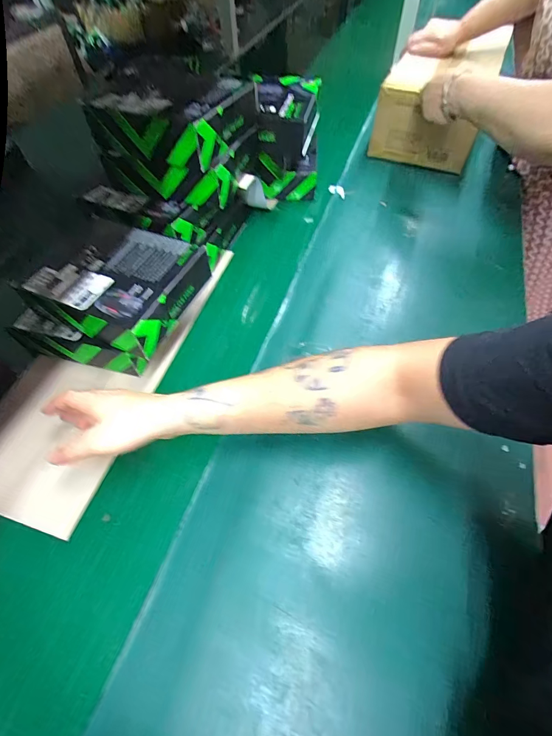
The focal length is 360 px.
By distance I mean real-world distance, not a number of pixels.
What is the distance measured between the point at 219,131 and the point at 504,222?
0.532 metres

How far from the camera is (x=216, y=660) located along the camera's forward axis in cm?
30.6

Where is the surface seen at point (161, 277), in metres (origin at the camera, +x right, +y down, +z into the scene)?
(-0.142, -0.112, 0.439)

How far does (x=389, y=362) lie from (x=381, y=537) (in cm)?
18.5

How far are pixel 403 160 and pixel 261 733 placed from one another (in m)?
0.940

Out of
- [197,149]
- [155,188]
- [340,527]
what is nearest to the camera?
[340,527]

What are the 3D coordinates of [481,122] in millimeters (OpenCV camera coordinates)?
(317, -379, 549)

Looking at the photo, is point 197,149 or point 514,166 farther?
point 514,166

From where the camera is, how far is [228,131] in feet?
1.603

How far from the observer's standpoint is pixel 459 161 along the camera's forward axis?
712mm

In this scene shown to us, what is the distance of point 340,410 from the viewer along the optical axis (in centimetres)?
33.3

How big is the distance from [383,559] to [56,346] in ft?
1.561

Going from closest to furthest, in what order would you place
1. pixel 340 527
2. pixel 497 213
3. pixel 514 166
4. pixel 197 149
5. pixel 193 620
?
pixel 193 620 < pixel 340 527 < pixel 197 149 < pixel 497 213 < pixel 514 166

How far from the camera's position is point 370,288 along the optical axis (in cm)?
56.0

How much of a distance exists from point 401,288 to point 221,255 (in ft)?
0.997

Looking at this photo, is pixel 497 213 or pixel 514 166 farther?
pixel 514 166

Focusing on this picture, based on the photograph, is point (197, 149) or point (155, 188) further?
point (155, 188)

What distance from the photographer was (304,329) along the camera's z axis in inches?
19.93

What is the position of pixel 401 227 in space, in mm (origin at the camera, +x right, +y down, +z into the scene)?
(230, -258, 651)

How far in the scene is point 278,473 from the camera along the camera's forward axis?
1.294ft

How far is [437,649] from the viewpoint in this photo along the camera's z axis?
31.8cm

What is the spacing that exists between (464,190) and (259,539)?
0.762 meters

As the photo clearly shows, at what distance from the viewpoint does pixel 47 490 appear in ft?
1.313
